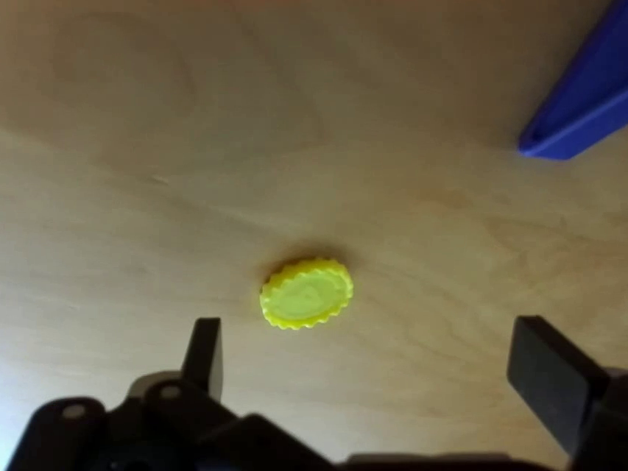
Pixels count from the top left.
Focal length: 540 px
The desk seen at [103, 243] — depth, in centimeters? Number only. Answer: 14.6
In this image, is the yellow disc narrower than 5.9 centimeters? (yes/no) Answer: yes
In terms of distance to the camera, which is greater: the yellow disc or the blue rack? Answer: yellow disc
